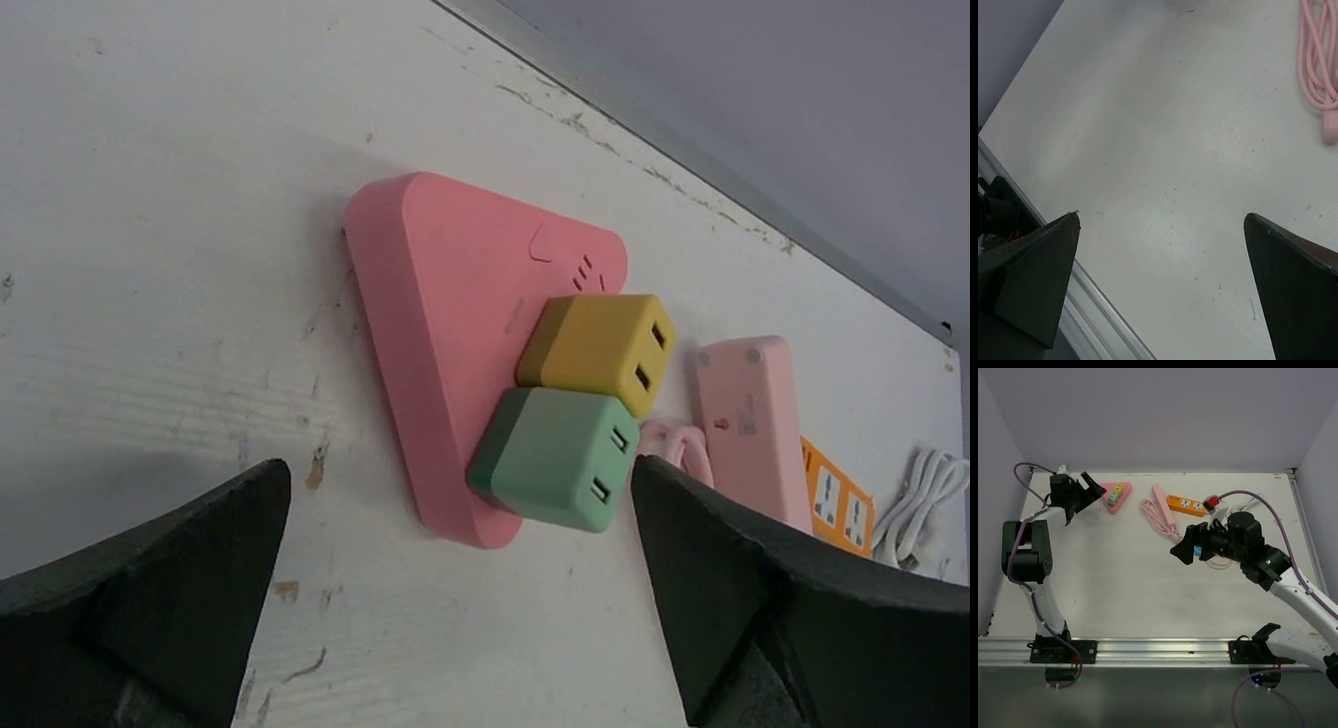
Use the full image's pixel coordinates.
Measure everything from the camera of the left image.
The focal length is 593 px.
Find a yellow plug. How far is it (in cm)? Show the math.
Location: (594, 347)
Opposite edges: (536, 326), (667, 363)
Apparent size = √((667 - 536)² + (363 - 326)²) = 136 px
Physical size ≈ 4.9 cm
Distance = focal length · physical size / apparent size = 593 · 4.9 / 136 = 21.4 cm
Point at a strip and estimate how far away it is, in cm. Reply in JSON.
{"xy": [745, 417], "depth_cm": 31.6}
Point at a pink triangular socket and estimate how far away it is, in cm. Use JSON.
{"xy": [439, 348], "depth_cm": 19.0}
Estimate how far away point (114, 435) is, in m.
0.17
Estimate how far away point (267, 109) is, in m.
0.20
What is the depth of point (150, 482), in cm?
17.2
